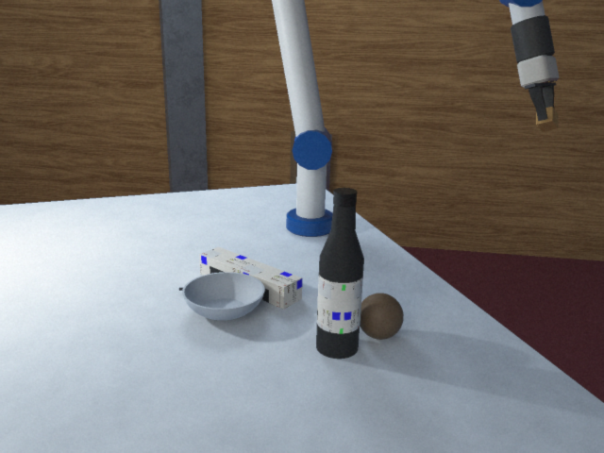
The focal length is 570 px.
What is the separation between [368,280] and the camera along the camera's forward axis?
1.02 m

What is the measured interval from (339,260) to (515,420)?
281mm

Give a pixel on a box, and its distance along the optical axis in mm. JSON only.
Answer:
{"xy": [272, 278], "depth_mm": 922}

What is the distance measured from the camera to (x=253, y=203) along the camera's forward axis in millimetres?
1410

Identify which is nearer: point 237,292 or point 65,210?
point 237,292

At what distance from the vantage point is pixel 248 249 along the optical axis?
1135 millimetres

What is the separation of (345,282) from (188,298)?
276 millimetres

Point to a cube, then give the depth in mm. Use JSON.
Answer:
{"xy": [549, 121], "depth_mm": 1128}

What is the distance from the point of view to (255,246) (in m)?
1.15

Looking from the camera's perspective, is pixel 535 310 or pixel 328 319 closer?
pixel 328 319

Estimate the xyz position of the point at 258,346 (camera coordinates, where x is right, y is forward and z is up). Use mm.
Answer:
(-62, 807, -170)

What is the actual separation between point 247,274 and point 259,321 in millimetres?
98

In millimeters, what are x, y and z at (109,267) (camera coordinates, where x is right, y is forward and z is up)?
(-350, 1041, -75)

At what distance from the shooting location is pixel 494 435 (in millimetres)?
647

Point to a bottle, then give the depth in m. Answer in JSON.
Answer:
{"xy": [340, 281], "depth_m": 0.742}

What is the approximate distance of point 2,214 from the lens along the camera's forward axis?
1.29 meters

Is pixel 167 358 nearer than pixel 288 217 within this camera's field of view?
Yes

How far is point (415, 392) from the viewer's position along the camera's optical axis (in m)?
0.72

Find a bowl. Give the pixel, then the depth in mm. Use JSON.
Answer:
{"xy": [223, 294], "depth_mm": 934}

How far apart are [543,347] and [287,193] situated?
151.5 cm

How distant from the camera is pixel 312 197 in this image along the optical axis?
119.7 cm
